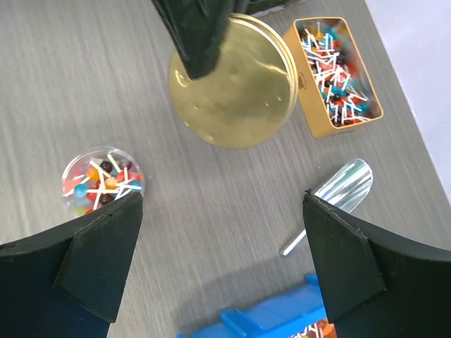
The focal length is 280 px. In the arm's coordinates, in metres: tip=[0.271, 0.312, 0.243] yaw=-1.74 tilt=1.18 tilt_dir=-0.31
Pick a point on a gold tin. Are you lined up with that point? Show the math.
Gold tin: at (235, 107)
Going straight down, the gripper lands at: (167, 229)
Gap right in the image ≈ 0.011 m
Gap up in the image ≈ 0.063 m
Image right, in the arm's axes = (cos(yaw), sin(yaw)) = (cos(-1.74), sin(-1.74)) = (-0.168, -0.986)
Image up, in the arm's axes = (-sin(yaw), cos(yaw)) = (0.986, -0.168)
Move = gap right · image right + gap up · image up = 0.011 · (-0.168, -0.986) + 0.063 · (0.986, -0.168) = (0.060, -0.021) m
Goal = tip + move = (0.271, 0.312) + (0.060, -0.021) = (0.331, 0.291) m
Distance to move = √(0.060² + (-0.021)²) = 0.064 m
Lined up (within 0.02 m)? 0.064 ≥ 0.02, so no
